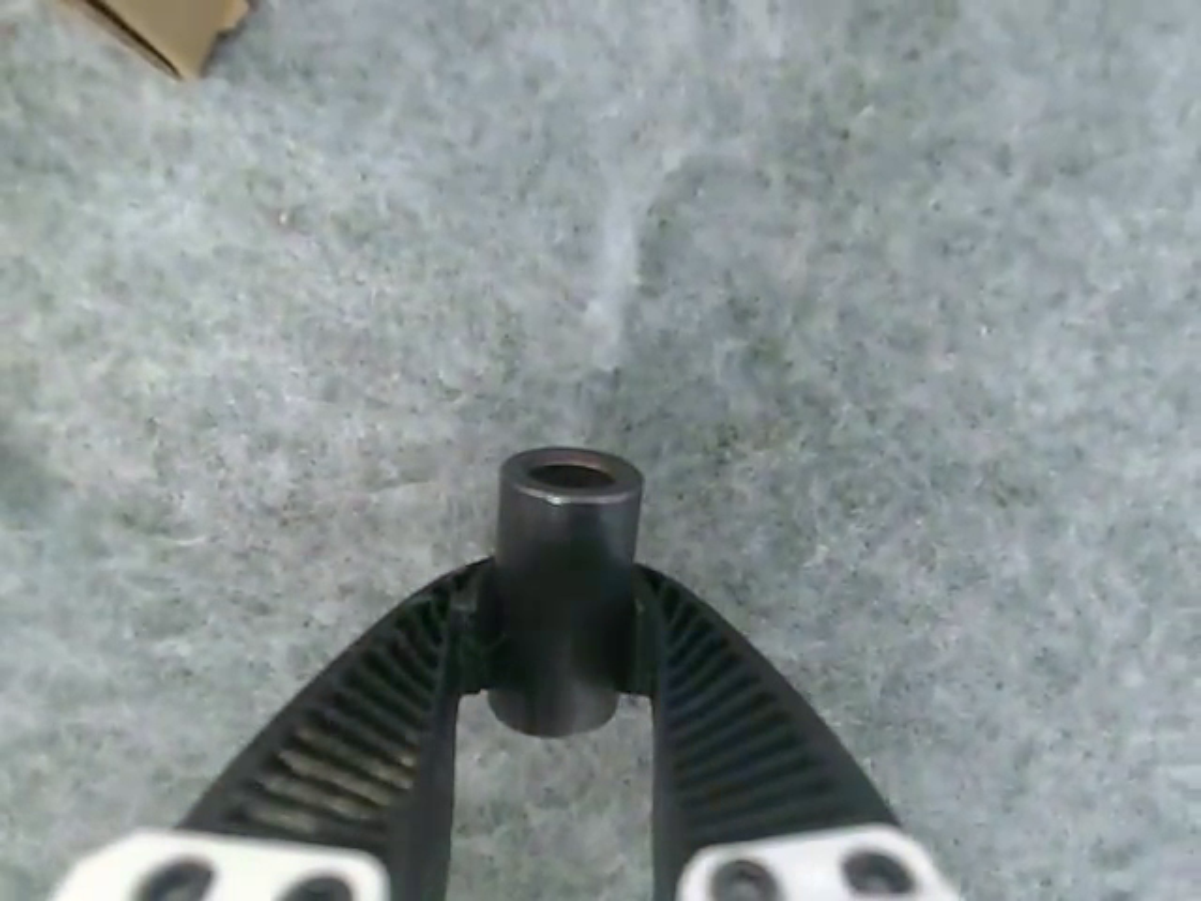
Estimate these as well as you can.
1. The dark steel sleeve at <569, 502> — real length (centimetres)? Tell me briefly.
I'd say 4.0 cm.
